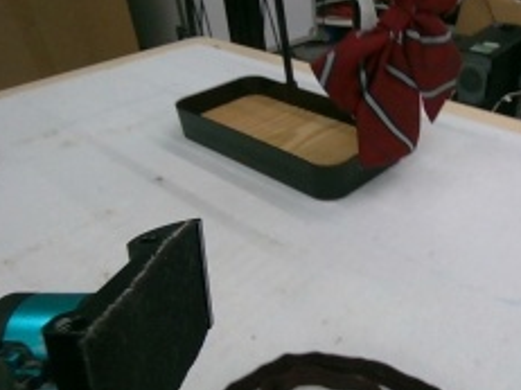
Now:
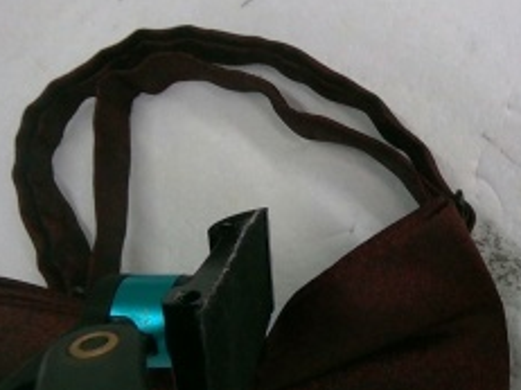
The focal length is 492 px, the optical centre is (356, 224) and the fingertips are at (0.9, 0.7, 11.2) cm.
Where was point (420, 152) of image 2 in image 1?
out of view
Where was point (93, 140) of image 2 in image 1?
out of view
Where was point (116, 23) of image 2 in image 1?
[252, 352]
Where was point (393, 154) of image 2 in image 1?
out of view
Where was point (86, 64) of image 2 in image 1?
[251, 373]
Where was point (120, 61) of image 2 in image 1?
[274, 371]
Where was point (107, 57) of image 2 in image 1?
[263, 369]
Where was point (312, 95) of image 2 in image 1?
out of view
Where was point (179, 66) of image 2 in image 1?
[313, 373]
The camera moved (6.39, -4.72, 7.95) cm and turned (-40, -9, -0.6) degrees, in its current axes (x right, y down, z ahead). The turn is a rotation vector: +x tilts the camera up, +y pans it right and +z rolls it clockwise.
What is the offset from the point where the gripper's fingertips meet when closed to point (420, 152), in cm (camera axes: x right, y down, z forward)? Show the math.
Same point in image 1: out of view, so can't triangulate
Estimated depth ≈ 11.9 cm
Right of the camera = (x − centre x) × depth ÷ focal length = (420 − 356) × 11.9 ÷ 492 = 1.5 cm
Down from the camera = (y − centre y) × depth ÷ focal length = (152 − 224) × 11.9 ÷ 492 = -1.7 cm
From the fingertips = (right, down, depth) − fingertips = (1.5, -1.7, 11.9) − (0.9, 0.7, 11.2) = (0.6, -2.4, 0.7) cm
If I closed now, would that point be between the fingertips? no
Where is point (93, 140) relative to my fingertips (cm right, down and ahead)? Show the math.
Same point in image 1: out of view, so can't triangulate
Estimated depth ≈ 13.4 cm
Right of the camera = (x − centre x) × depth ÷ focal length = (93 − 356) × 13.4 ÷ 492 = -7.2 cm
Down from the camera = (y − centre y) × depth ÷ focal length = (140 − 224) × 13.4 ÷ 492 = -2.3 cm
From the fingertips = (right, down, depth) − fingertips = (-7.2, -2.3, 13.4) − (0.9, 0.7, 11.2) = (-8.1, -3.0, 2.2) cm
If I closed now, would that point be between the fingertips? no
